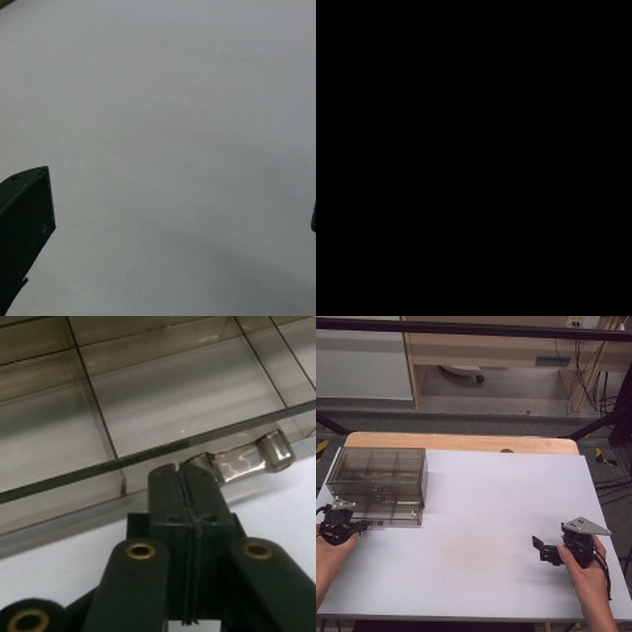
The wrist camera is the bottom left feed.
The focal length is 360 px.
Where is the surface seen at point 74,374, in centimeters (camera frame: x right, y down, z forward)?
(-3.3, -3.9, 13.8)

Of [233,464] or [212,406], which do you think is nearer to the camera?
[233,464]

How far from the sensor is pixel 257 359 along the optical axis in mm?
152

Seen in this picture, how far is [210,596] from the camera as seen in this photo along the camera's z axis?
0.247 ft

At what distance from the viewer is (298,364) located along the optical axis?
15.3 cm

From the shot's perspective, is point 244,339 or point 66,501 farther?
point 244,339

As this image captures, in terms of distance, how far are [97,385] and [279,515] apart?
83mm

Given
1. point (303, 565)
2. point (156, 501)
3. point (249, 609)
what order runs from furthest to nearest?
point (303, 565), point (156, 501), point (249, 609)

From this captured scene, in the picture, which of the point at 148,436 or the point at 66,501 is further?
the point at 148,436

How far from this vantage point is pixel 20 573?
11.1 cm

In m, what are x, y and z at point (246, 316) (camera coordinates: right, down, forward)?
(0.039, -0.070, 0.158)

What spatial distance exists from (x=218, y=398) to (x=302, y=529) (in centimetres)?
5.8

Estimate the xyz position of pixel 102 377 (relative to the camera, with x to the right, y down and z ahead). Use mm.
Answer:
(-22, -38, 141)

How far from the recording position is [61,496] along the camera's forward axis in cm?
9.1

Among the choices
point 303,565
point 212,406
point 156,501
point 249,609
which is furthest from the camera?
point 212,406

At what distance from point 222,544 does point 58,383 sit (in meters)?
0.095

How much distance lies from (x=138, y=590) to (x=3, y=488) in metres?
0.081

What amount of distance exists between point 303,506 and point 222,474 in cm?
4.6

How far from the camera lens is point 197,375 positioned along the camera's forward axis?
0.146 m

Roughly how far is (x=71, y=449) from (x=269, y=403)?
0.263 ft

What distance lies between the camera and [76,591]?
110mm

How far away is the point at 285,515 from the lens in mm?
127

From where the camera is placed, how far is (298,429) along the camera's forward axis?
10.9 centimetres
